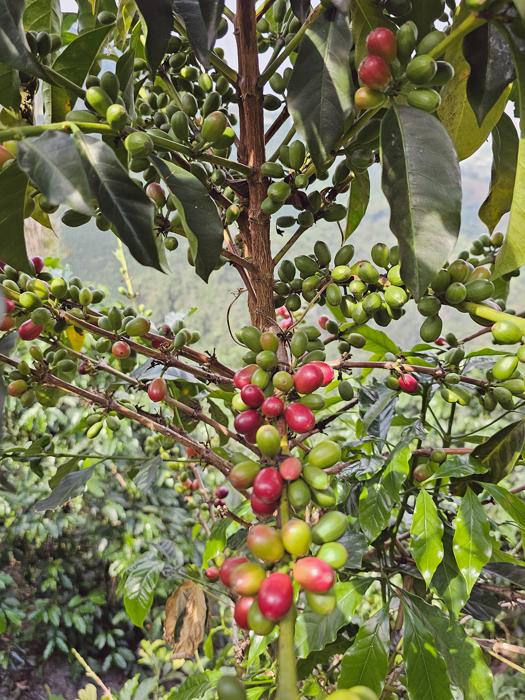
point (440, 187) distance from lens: 0.243 meters.
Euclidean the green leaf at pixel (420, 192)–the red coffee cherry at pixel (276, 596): 0.165 meters.
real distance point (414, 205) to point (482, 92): 0.085 meters.
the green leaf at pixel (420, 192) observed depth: 0.243 meters.
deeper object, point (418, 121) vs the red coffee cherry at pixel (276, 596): Point (418, 121).
